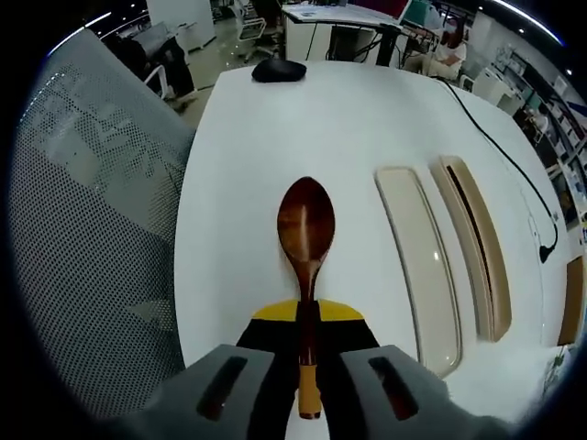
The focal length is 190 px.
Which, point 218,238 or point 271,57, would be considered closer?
point 218,238

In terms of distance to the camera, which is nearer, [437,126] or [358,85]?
[437,126]

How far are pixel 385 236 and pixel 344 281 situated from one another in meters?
0.06

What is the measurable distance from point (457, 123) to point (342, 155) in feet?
0.98

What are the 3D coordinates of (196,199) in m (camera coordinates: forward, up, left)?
(0.186, 0.016, 0.114)

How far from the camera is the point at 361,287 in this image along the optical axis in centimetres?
15.2

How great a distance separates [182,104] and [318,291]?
6.996ft

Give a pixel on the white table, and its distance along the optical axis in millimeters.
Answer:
(276,128), 230 millimeters

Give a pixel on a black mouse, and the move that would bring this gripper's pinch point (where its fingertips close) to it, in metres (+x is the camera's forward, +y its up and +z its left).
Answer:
(280,70), offset (0.145, 0.311, 0.052)

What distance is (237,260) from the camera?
0.527ft

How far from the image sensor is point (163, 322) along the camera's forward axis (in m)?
0.14

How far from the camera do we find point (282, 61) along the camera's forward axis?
27.6cm

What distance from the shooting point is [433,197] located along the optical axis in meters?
0.19

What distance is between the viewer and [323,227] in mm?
135

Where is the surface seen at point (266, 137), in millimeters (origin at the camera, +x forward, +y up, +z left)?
(223, 94, 45)

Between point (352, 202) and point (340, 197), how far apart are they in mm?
13

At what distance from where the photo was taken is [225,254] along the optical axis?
162 mm

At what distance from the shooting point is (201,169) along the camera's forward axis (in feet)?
0.67

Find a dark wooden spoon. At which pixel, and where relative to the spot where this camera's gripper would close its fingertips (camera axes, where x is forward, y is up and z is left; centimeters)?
(305,225), offset (0.7, 4.8, 0.9)

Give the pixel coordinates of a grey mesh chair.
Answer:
[83, 228]

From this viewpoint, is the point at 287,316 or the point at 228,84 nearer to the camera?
the point at 287,316

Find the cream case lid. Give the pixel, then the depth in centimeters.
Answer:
(416, 266), 15.8 centimeters

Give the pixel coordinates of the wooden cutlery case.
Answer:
(472,252)
